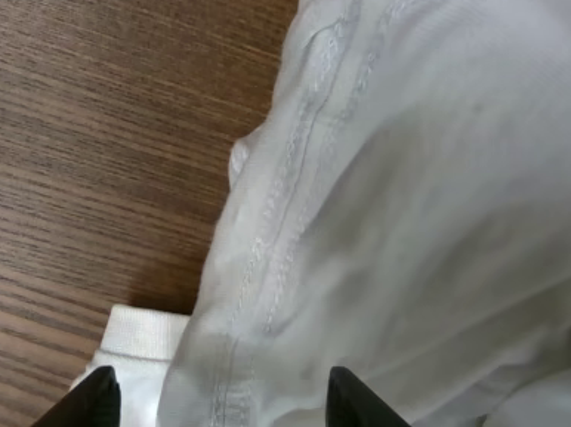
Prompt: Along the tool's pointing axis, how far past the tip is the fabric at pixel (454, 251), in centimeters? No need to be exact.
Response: 5

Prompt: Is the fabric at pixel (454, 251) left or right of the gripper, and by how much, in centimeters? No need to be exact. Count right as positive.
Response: 7

